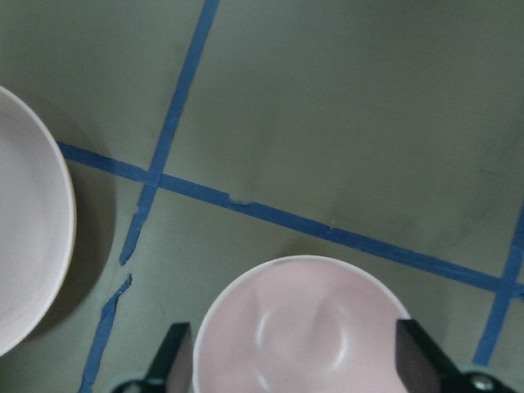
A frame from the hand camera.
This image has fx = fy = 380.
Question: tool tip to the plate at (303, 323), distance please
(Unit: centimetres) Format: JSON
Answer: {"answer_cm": 9.2}

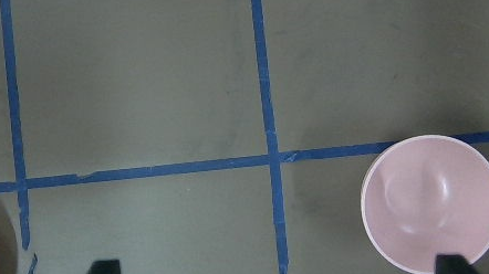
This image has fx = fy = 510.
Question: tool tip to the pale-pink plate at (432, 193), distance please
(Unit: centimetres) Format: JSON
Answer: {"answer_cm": 36.8}

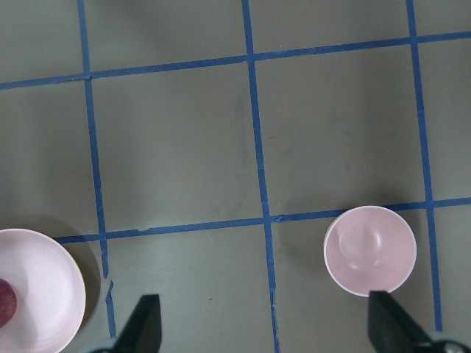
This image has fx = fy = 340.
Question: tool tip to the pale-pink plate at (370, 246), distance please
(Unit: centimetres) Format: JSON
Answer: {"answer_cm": 37.9}

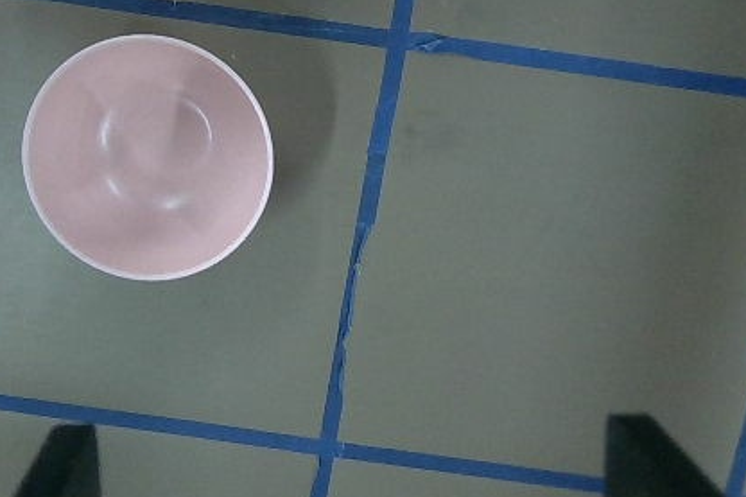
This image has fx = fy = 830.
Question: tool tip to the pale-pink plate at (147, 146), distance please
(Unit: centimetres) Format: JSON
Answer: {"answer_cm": 30.4}

